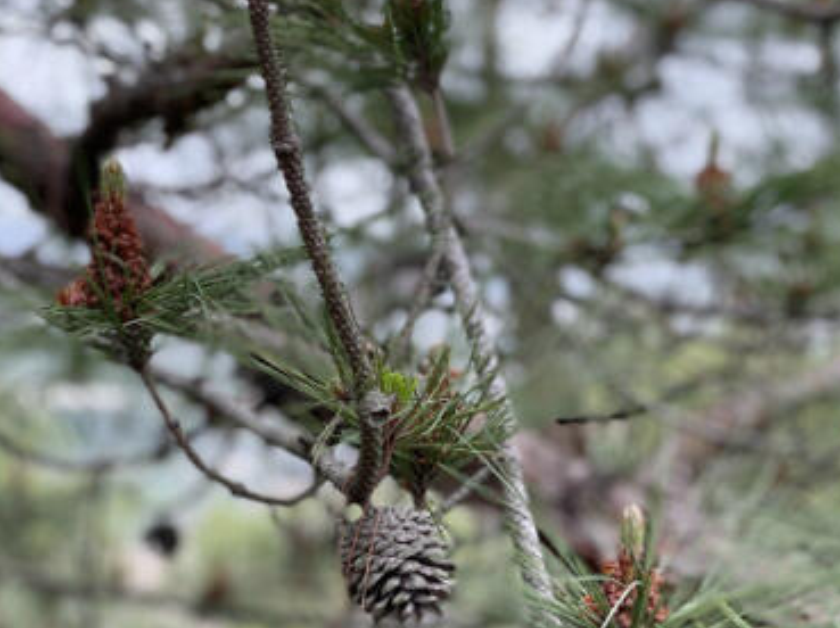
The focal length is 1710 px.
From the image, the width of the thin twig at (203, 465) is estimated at 0.005 metres.
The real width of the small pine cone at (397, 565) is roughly 0.043 metres.
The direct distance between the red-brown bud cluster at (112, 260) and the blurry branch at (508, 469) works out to 0.191 metres.
